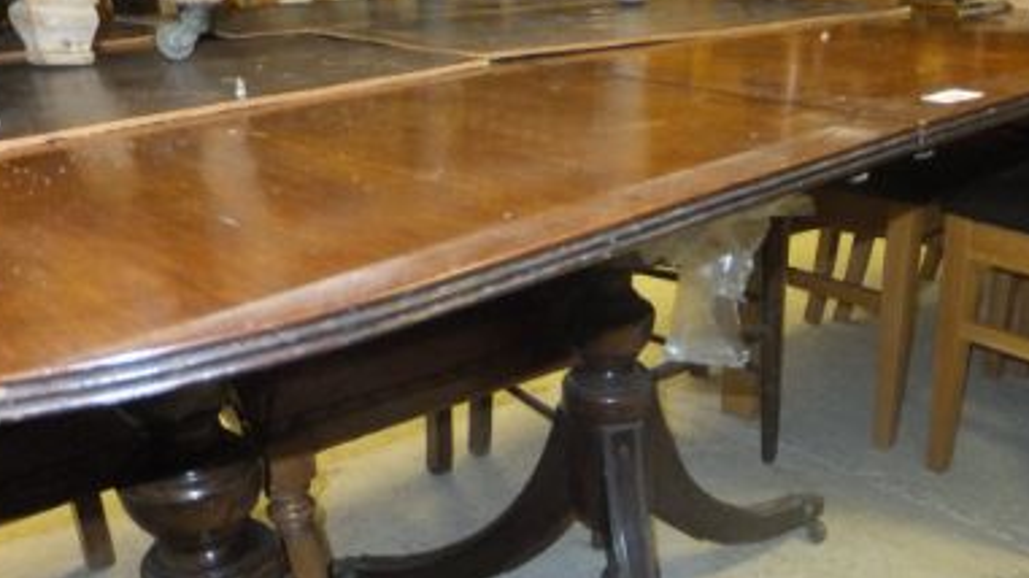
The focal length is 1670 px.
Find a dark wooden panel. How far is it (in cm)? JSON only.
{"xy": [536, 17], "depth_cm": 276.3}
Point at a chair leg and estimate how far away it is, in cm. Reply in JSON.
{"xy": [952, 344], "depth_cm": 317.9}
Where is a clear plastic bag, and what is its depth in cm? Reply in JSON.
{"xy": [714, 282], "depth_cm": 298.6}
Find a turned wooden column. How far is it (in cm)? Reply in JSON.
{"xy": [301, 530], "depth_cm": 260.9}
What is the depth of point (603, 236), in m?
1.792
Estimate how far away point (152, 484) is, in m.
2.102
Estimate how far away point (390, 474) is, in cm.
338.3
